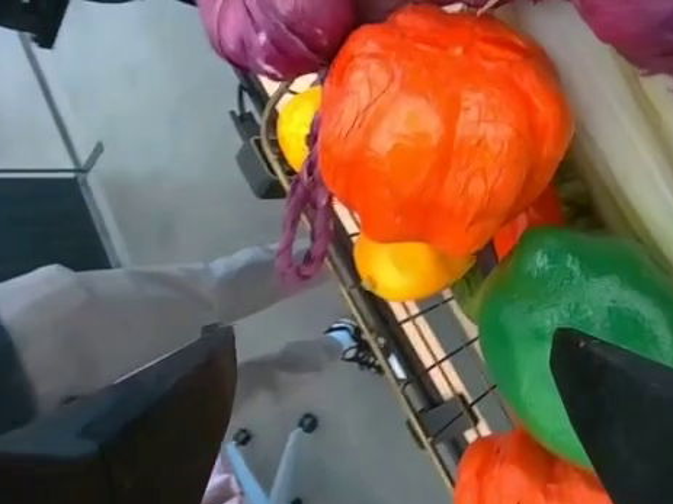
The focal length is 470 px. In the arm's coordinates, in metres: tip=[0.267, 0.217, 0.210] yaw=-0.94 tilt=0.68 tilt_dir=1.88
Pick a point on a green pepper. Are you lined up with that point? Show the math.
Green pepper: at (557, 291)
Going straight down, the gripper lands at: (475, 311)
Offset right in the picture ~ 0.024 m
Offset up in the picture ~ 0.010 m
Picture right, in the arm's axes = (cos(yaw), sin(yaw)) = (cos(-0.94), sin(-0.94)) = (0.590, -0.808)
Picture up, in the arm's axes = (-sin(yaw), cos(yaw)) = (0.808, 0.590)
Move = offset right * picture right + offset up * picture up = 0.024 * (0.590, -0.808) + 0.010 * (0.808, 0.590) = (0.022, -0.013) m
Goal = tip + move = (0.267, 0.217) + (0.022, -0.013) = (0.289, 0.204) m
Length of the move = sqrt(0.022**2 + (-0.013)**2) = 0.026 m
Lined up (within 0.02 m)? 0.026 >= 0.02, so no
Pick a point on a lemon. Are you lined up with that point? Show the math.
Lemon: at (403, 269)
Going straight down, the gripper lands at: (475, 311)
Offset right in the picture ~ -0.059 m
Offset up in the picture ~ -0.001 m
Picture right, in the arm's axes = (cos(yaw), sin(yaw)) = (cos(-0.94), sin(-0.94)) = (0.590, -0.808)
Picture up, in the arm's axes = (-sin(yaw), cos(yaw)) = (0.808, 0.590)
Move = offset right * picture right + offset up * picture up = -0.059 * (0.590, -0.808) + (-0.001) * (0.808, 0.590) = (-0.036, 0.047) m
Goal = tip + move = (0.267, 0.217) + (-0.036, 0.047) = (0.231, 0.264) m
Length of the move = sqrt((-0.036)**2 + 0.047**2) = 0.059 m
Lined up (within 0.02 m)? 0.059 >= 0.02, so no
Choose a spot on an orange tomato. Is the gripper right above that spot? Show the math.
Orange tomato: at (441, 124)
Going straight down, the gripper lands at: (475, 311)
Offset right in the picture ~ -0.002 m
Offset up in the picture ~ 0.052 m
Picture right, in the arm's axes = (cos(yaw), sin(yaw)) = (cos(-0.94), sin(-0.94)) = (0.590, -0.808)
Picture up, in the arm's axes = (-sin(yaw), cos(yaw)) = (0.808, 0.590)
Move = offset right * picture right + offset up * picture up = -0.002 * (0.590, -0.808) + 0.052 * (0.808, 0.590) = (0.041, 0.032) m
Goal = tip + move = (0.267, 0.217) + (0.041, 0.032) = (0.308, 0.249) m
Length of the move = sqrt(0.041**2 + 0.032**2) = 0.052 m
Lined up (within 0.02 m)? 0.052 >= 0.02, so no
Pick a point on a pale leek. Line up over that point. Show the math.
Pale leek: at (651, 145)
Going straight down, the gripper lands at: (475, 311)
Offset right in the picture ~ 0.040 m
Offset up in the picture ~ 0.048 m
Picture right, in the arm's axes = (cos(yaw), sin(yaw)) = (cos(-0.94), sin(-0.94)) = (0.590, -0.808)
Picture up, in the arm's axes = (-sin(yaw), cos(yaw)) = (0.808, 0.590)
Move = offset right * picture right + offset up * picture up = 0.040 * (0.590, -0.808) + 0.048 * (0.808, 0.590) = (0.062, -0.004) m
Goal = tip + move = (0.267, 0.217) + (0.062, -0.004) = (0.329, 0.213) m
Length of the move = sqrt(0.062**2 + (-0.004)**2) = 0.062 m
Lined up to begin with (within 0.02 m)? 0.062 >= 0.02, so no
